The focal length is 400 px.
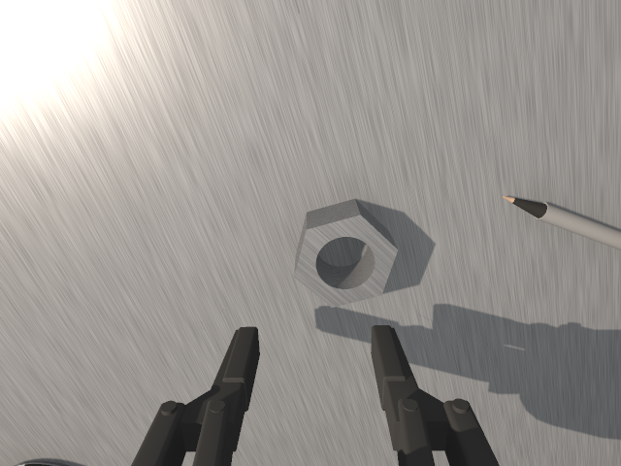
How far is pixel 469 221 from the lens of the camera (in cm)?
18.0

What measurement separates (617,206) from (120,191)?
0.718 ft

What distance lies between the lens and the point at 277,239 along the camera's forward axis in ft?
0.601

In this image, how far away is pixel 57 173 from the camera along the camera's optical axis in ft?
0.559

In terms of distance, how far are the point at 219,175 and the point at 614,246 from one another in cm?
17.7

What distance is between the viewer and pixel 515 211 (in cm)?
17.8

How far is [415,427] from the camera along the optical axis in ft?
0.369

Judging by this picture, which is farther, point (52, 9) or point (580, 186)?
point (580, 186)

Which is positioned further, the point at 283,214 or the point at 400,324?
the point at 400,324

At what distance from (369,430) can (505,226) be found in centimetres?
13.9

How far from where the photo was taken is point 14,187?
0.173m

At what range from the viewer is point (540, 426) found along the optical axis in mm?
231

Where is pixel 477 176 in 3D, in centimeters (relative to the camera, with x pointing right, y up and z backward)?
(7.2, 2.4, -17.2)

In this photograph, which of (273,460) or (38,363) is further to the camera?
(273,460)

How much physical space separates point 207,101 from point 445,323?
0.503 ft

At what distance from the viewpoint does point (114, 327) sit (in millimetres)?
202

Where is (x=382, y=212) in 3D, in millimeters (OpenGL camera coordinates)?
(32, 9, -178)
